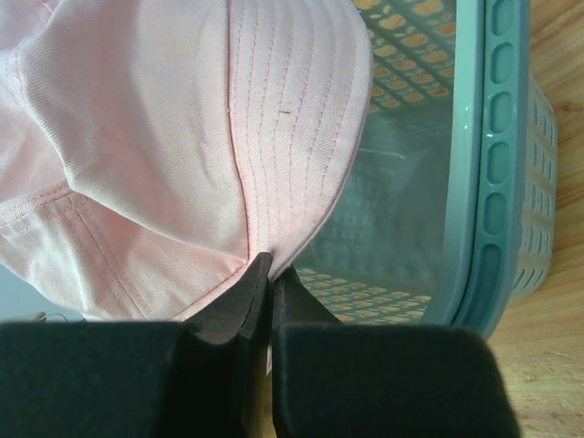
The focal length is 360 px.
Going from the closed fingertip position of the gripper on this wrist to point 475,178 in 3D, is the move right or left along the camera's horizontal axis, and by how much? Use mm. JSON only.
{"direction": "right", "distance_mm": 63}

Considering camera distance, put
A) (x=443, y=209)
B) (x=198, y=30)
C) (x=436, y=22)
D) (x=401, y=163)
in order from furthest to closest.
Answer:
(x=401, y=163) → (x=443, y=209) → (x=436, y=22) → (x=198, y=30)

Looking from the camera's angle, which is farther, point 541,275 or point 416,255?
point 416,255

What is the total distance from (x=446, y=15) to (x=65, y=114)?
0.195 m

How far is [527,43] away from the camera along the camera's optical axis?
0.340 feet

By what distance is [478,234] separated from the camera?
0.105 metres

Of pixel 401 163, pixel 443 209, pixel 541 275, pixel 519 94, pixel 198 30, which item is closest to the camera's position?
pixel 519 94

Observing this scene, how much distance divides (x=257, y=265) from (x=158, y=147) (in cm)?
8.2

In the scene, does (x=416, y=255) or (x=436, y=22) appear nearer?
(x=436, y=22)

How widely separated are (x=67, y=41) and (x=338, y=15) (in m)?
0.116

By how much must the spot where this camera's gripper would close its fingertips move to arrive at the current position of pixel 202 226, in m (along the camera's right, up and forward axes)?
(-0.034, 0.015, 0.014)

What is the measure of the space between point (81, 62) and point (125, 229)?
7.8 cm

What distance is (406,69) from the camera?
254mm

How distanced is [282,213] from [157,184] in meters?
0.066

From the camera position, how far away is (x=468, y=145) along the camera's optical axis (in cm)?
10.6

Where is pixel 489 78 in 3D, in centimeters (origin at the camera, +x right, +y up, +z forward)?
(6.0, 4.1, 10.5)

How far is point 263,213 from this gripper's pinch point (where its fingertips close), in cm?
2.2

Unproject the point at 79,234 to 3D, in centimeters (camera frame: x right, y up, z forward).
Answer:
(-10.1, -0.9, 16.9)

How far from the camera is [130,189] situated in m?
0.164

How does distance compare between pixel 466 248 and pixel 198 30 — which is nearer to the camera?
pixel 466 248

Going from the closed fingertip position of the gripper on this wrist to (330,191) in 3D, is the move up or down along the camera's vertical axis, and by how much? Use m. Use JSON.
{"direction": "up", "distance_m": 0.029}

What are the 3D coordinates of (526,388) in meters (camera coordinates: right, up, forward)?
(0.158, -0.114, 0.234)

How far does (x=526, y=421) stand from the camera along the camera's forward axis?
233 mm

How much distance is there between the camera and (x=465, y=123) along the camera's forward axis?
0.106 m

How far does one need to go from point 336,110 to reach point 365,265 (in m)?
0.244

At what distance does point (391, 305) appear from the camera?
0.320m

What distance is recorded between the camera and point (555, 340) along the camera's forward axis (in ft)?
0.738
